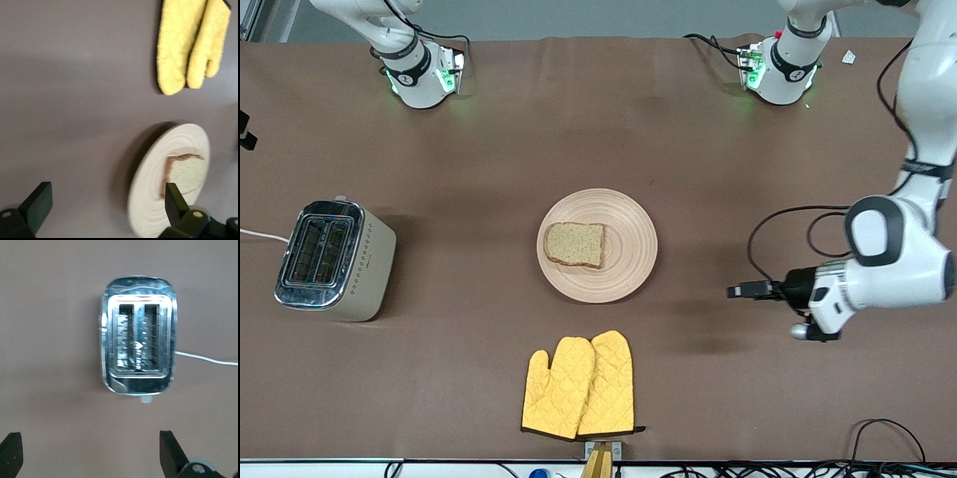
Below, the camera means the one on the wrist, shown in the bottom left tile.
The planar move that aligns the end effector with the toaster seen at column 140, row 342 is 8.5 cm to the right and 3.9 cm up.
Along the gripper's pointing direction, the toaster seen at column 140, row 342 lies ahead of the fingertips by 32.5 cm.
